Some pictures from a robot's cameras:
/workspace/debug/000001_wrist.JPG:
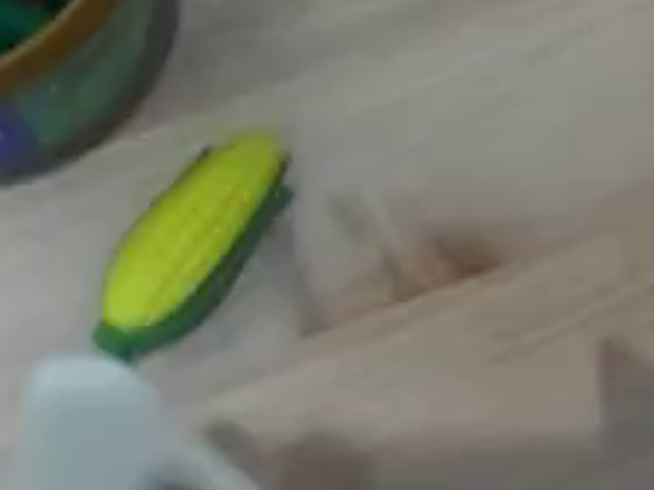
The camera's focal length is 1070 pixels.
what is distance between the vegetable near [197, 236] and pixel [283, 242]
Roughly 40 mm.
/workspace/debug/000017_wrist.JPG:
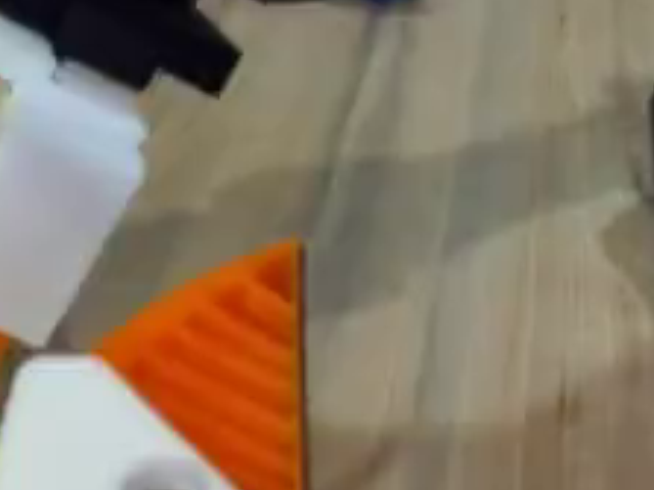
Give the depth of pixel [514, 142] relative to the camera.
Roughly 539 mm.
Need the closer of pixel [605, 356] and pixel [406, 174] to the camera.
Pixel [605, 356].
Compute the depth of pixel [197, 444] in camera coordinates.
Roughly 122 mm.
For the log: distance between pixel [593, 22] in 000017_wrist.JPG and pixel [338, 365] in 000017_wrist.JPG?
Roughly 355 mm.
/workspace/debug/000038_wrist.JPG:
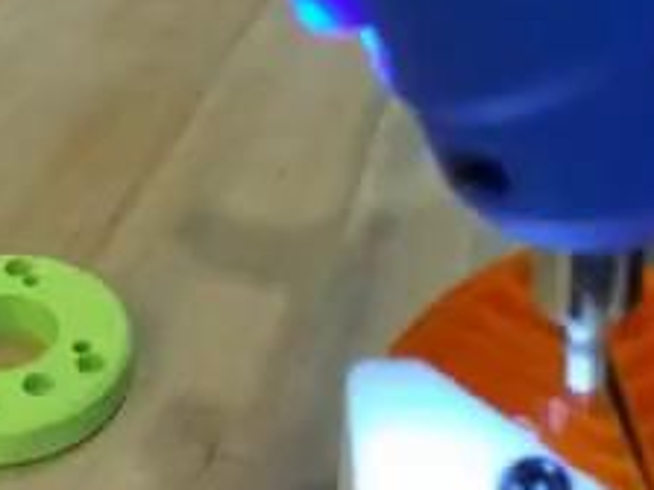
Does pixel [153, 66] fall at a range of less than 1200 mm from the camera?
Yes.
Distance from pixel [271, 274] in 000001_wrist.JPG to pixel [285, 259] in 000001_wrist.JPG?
Roughly 7 mm.
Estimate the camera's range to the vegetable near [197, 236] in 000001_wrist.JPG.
Roughly 347 mm.
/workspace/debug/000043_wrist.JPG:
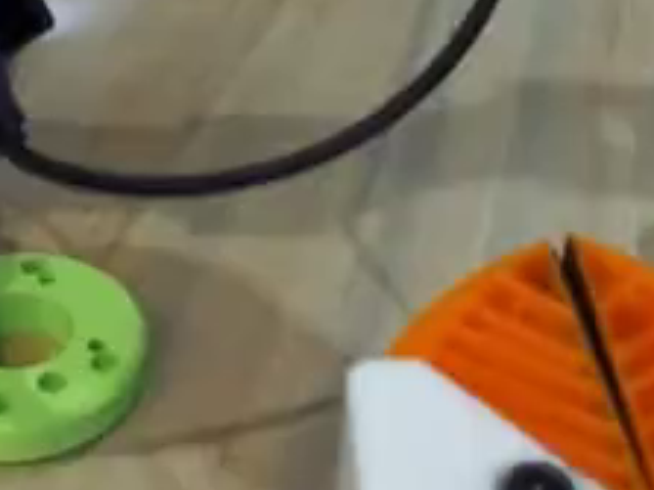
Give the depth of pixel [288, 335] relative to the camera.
Roughly 407 mm.
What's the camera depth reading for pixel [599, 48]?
Roughly 632 mm.
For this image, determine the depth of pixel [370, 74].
Roughly 577 mm.
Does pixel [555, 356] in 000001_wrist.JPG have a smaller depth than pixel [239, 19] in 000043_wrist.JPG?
Yes.
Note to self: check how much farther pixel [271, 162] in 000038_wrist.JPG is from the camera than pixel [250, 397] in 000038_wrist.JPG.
Roughly 119 mm.
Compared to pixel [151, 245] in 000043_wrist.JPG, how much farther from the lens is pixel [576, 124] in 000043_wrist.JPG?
Roughly 120 mm.
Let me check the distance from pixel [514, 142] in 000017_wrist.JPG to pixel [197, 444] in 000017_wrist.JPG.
Roughly 437 mm.
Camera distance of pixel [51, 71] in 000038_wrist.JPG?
Roughly 540 mm.
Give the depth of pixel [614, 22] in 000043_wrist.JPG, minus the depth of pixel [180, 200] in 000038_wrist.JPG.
198 mm.
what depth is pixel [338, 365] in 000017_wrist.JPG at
Roughly 399 mm.
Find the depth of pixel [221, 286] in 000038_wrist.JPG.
Roughly 425 mm.
